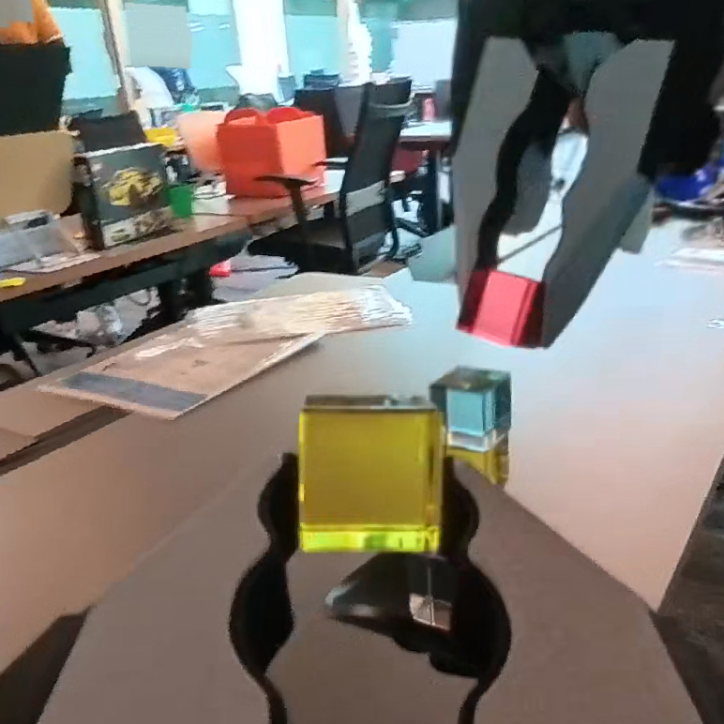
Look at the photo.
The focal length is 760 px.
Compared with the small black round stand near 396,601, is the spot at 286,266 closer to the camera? No
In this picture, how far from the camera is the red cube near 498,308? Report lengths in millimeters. Its depth is about 287 millimeters.
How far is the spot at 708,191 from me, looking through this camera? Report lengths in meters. Around 2.248 meters.
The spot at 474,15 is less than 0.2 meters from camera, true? No
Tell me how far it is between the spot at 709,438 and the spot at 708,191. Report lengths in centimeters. About 177.8 centimeters apart.
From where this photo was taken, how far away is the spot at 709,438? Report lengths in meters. Roughly 0.676 meters from the viewpoint.
